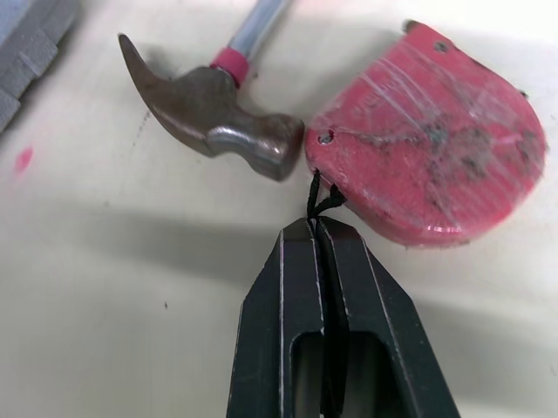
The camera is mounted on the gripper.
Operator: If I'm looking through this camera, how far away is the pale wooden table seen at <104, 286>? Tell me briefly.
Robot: About 101 mm.
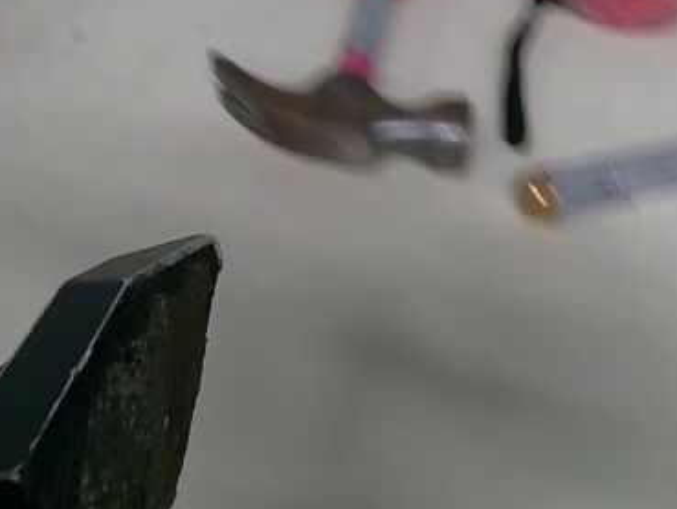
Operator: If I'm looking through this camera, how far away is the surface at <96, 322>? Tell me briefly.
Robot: About 69 mm.
